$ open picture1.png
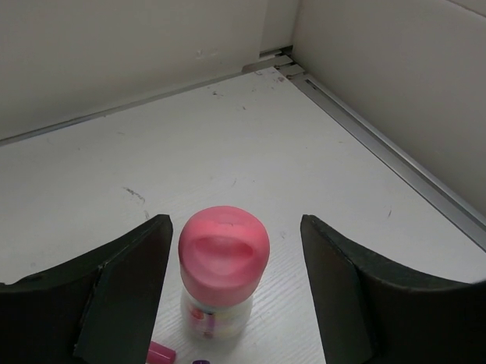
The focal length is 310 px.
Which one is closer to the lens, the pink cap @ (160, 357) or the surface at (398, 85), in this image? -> The pink cap @ (160, 357)
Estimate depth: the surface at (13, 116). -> 33.5 centimetres
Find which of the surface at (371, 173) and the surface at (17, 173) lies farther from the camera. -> The surface at (371, 173)
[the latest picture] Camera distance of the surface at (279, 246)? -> 27.4 centimetres
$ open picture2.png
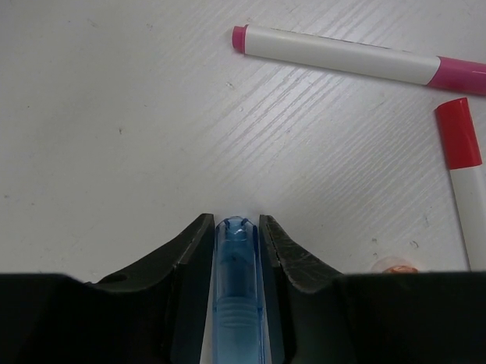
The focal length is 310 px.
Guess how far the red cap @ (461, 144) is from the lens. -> 13.3 centimetres
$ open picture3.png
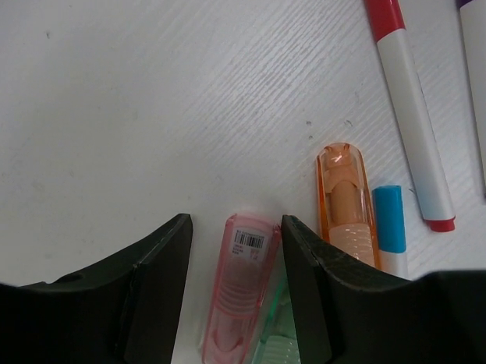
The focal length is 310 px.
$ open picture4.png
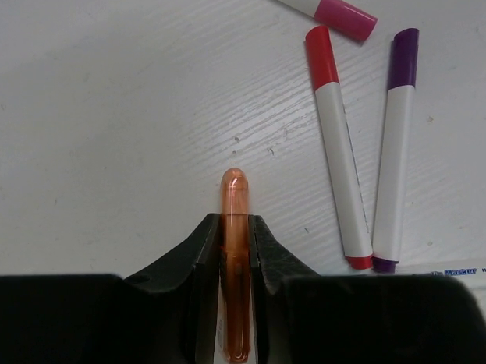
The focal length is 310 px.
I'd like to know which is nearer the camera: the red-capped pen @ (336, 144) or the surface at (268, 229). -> The surface at (268, 229)
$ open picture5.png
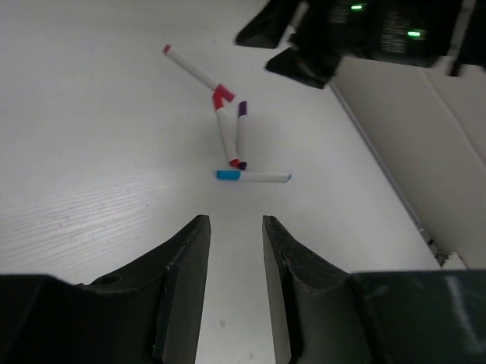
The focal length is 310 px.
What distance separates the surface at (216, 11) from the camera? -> 57.3 centimetres
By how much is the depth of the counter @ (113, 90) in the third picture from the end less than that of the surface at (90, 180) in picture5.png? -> 15.5 centimetres
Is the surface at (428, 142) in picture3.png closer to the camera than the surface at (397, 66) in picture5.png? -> Yes
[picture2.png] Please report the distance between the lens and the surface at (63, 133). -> 16.4 centimetres
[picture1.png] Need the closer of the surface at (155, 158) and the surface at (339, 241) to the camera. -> The surface at (339, 241)
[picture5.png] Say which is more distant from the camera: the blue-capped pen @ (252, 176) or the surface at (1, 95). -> The blue-capped pen @ (252, 176)
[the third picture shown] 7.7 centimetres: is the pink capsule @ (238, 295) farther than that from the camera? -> Yes
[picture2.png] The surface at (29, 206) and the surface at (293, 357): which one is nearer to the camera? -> The surface at (293, 357)
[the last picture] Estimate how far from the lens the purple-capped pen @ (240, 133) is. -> 45.5 centimetres
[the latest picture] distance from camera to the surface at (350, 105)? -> 72.2 centimetres
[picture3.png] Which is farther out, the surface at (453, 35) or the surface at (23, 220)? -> The surface at (23, 220)
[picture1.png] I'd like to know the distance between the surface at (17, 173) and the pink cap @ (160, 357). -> 22.3 centimetres
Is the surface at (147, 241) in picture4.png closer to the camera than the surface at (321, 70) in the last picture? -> Yes
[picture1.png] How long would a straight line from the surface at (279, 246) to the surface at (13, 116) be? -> 31.7 centimetres
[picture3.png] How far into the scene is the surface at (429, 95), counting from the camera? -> 14.1 centimetres
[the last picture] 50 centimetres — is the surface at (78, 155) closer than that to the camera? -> Yes
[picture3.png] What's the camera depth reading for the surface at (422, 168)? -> 14.0 centimetres
